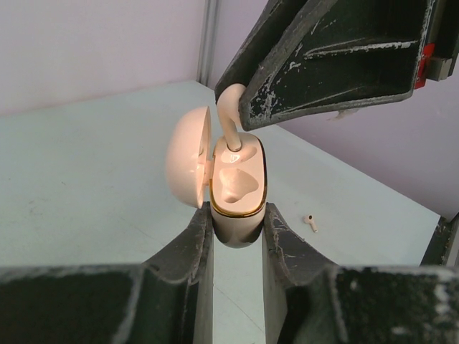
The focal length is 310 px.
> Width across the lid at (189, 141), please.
Approximately 15 millimetres.
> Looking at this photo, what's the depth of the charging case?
Approximately 123 millimetres.
